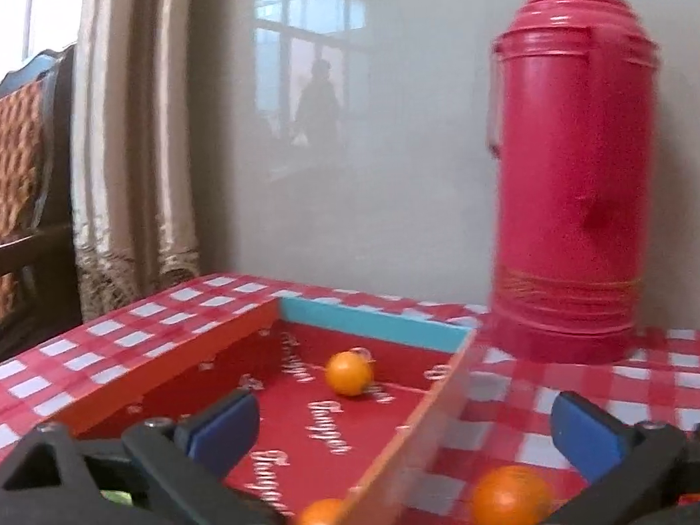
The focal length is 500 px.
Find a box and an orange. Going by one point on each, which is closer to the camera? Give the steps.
Box: at (362, 451), depth ~ 29.8 cm
Orange: at (347, 373), depth ~ 35.0 cm
Depths: 29.8 < 35.0
Answer: box
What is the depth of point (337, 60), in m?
0.59
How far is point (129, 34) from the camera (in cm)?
56.2
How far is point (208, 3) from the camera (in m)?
0.65
